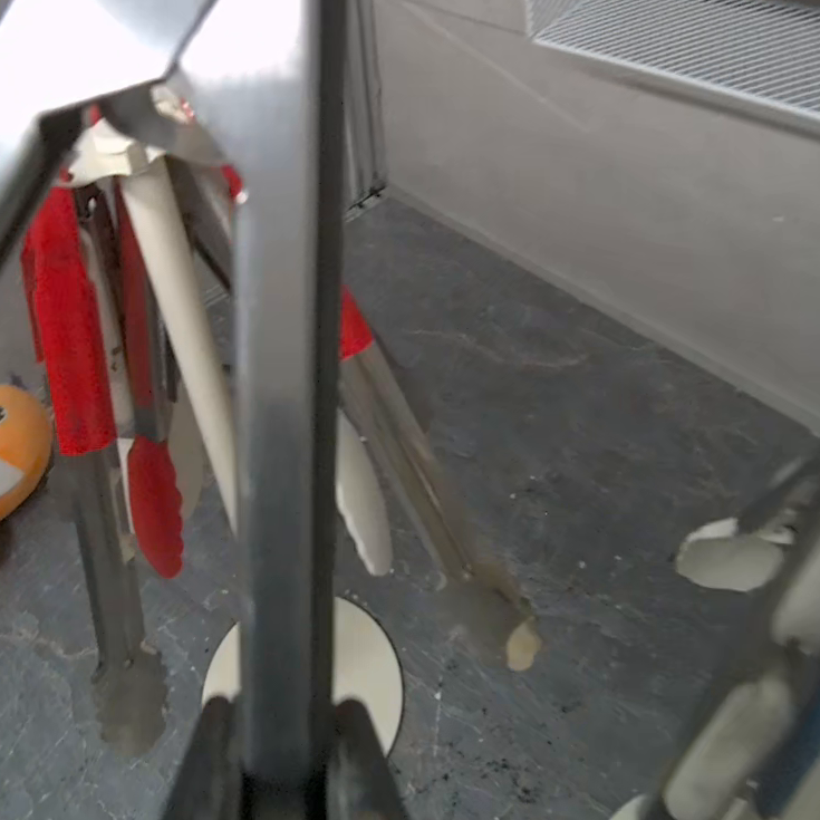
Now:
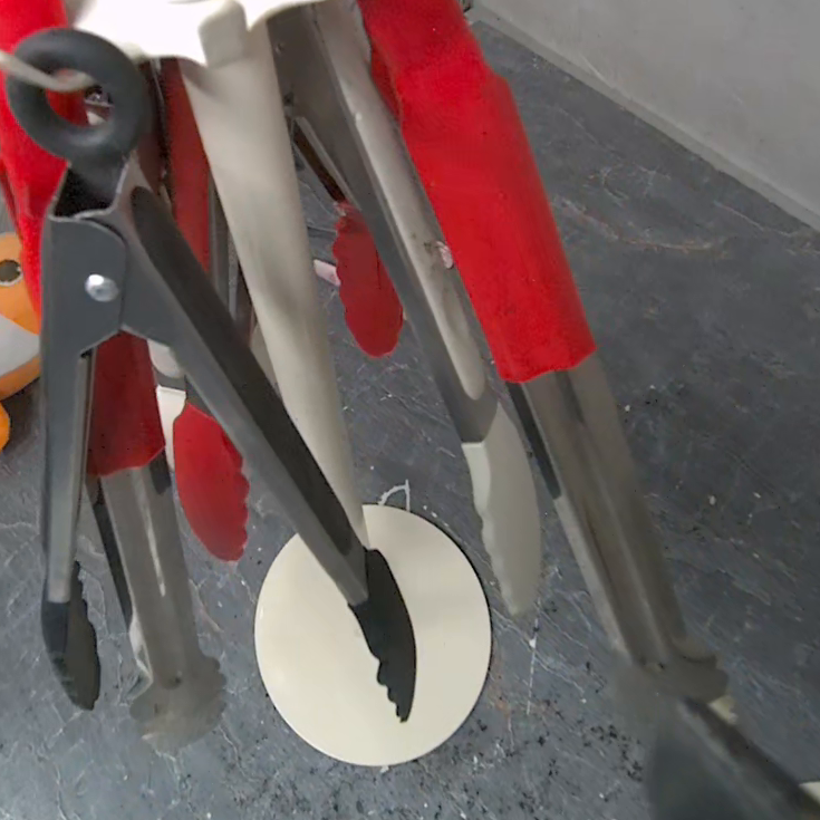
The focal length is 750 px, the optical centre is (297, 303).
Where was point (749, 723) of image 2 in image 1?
[615, 745]
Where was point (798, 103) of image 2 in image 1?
[629, 245]
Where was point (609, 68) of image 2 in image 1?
[495, 228]
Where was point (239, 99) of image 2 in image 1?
moved
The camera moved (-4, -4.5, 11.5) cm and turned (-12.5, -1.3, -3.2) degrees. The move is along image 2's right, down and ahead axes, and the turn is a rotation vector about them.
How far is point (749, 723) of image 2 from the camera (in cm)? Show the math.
In image 1: (615, 745)
Lens distortion: small, but non-square pixels can throw off triangulation
Depth: about 39.4 cm
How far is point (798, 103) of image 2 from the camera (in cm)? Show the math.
In image 1: (629, 245)
Lens distortion: small, but non-square pixels can throw off triangulation
Depth: about 56.4 cm
